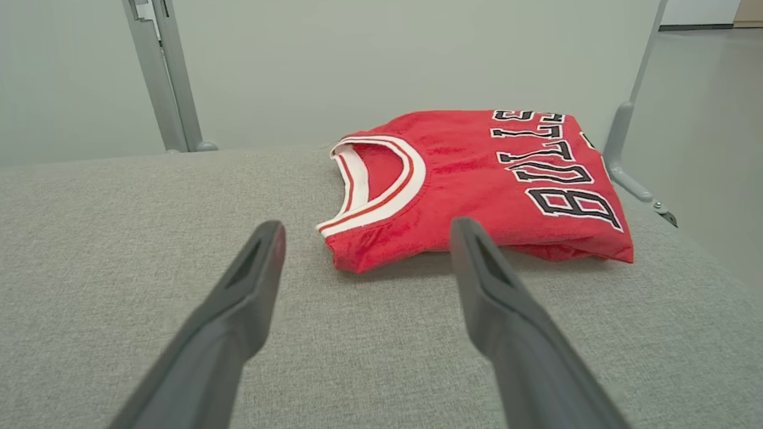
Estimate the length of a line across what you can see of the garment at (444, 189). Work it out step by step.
Real size ≈ 19.9 cm
Endpoints: (345, 193), (611, 183)
Size in the image = sqrt((611 - 345)^2 + (193 - 183)^2) = 266 px
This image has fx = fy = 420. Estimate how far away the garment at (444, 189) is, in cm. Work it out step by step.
Distance from the camera = focal length * real size / size in the image = 420 * 19.9 / 266 = 31.4 cm
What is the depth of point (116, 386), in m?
0.219
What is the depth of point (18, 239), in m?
0.326
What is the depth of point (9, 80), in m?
0.670
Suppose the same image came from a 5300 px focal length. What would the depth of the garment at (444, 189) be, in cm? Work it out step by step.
Distance from the camera = focal length * real size / size in the image = 5300 * 19.9 / 266 = 396.5 cm
